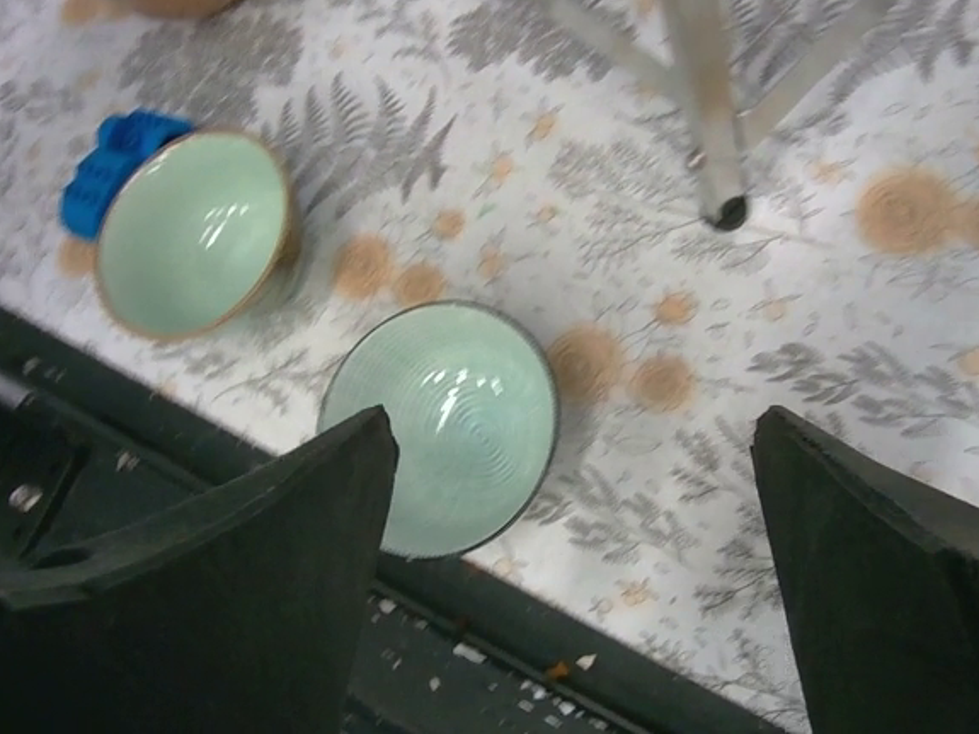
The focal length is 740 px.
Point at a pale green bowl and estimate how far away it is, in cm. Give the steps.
Pixel: (200, 227)
Edge pixels: (97, 282), (288, 187)
Size in the image = sqrt((288 - 97)^2 + (282 - 187)^2) = 213 px
Actual size ≈ 11.1 cm
Depth = focal length * actual size / size in the image = 740 * 11.1 / 213 = 38.6 cm
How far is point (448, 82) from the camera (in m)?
0.45
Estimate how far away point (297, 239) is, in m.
0.38
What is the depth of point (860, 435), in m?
0.33
